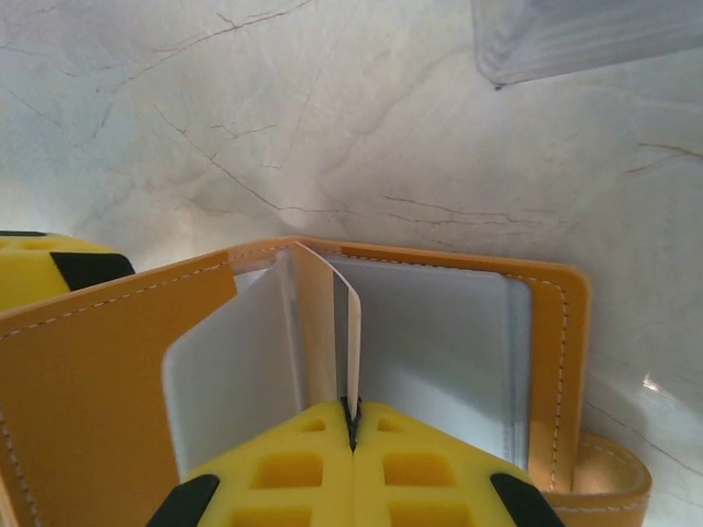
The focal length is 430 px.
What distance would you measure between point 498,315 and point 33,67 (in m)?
0.211

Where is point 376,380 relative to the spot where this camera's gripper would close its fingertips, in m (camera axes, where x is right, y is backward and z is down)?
(0.006, -0.021, -0.005)

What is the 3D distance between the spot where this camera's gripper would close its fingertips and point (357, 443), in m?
0.021

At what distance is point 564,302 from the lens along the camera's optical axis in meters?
0.088

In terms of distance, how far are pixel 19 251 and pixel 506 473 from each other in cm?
14.3

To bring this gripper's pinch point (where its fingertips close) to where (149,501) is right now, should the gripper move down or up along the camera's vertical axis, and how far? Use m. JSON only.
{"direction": "down", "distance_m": 0.019}

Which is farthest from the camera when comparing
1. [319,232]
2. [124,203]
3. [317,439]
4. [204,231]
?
[124,203]

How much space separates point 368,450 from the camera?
69mm

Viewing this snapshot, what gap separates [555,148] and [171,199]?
0.127m

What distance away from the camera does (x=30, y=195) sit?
220mm

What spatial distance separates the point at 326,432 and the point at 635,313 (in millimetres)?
65

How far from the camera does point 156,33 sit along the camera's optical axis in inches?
5.34

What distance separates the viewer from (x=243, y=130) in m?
0.127

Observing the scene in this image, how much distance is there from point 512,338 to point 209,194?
0.342 feet

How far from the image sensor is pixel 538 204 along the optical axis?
89mm

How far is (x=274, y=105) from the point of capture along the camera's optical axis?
119 millimetres

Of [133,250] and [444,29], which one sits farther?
[133,250]

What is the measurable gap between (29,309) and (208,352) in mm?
36

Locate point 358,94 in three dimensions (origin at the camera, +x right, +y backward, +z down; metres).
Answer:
(0.003, -0.104, -0.041)

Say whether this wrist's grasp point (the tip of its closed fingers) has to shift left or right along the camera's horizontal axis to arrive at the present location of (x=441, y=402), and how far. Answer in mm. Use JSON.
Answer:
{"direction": "right", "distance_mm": 22}

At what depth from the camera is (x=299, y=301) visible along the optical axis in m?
0.119

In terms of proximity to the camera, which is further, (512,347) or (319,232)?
(319,232)

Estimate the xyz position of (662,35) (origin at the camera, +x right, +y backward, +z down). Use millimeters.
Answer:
(52, -71, -38)

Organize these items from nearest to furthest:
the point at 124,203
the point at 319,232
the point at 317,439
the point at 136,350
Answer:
the point at 317,439, the point at 136,350, the point at 319,232, the point at 124,203

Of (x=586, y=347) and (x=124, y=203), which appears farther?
(x=124, y=203)

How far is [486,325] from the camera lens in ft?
0.311

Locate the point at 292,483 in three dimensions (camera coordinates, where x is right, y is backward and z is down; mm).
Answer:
(-9, -72, 37)
